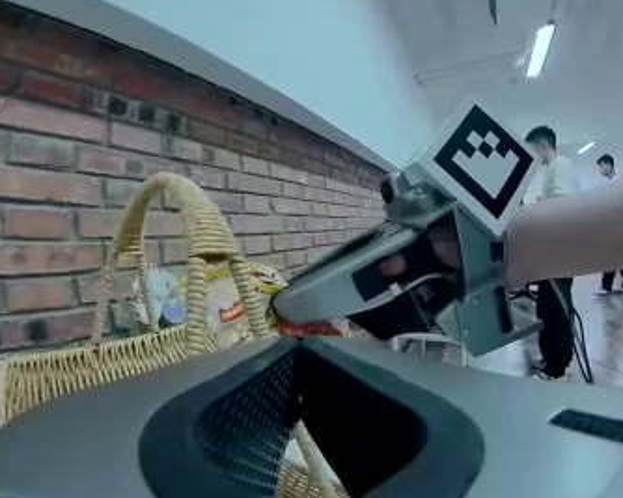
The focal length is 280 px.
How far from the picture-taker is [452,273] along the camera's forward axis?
0.181m

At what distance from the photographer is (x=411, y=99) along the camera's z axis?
237.8 centimetres

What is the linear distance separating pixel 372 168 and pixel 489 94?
10.262ft

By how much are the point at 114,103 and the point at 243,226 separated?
0.436 m

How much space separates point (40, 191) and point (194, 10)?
0.448m

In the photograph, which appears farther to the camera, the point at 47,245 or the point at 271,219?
the point at 271,219

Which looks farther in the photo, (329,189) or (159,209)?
(329,189)

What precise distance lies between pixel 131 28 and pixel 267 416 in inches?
23.09

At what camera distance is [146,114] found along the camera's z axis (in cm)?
49.0

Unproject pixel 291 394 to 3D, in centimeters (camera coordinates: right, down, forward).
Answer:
(-0.7, 5.6, 10.4)

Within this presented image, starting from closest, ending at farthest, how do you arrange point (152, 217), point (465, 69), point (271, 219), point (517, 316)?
point (517, 316) < point (152, 217) < point (271, 219) < point (465, 69)

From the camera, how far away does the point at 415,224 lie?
0.166m

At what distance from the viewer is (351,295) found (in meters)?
0.174

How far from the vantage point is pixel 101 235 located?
43.6cm

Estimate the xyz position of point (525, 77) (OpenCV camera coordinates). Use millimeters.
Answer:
(2828, -2097, 2756)

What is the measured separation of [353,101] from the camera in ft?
3.610

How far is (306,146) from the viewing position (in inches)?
40.31

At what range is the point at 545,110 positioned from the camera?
295.7 centimetres

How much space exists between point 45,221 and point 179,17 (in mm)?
439

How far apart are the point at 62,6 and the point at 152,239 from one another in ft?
1.501

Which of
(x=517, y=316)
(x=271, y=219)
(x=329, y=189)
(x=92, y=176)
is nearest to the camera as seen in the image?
(x=517, y=316)

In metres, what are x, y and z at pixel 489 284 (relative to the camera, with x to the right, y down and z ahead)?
(0.104, 0.023, 0.153)
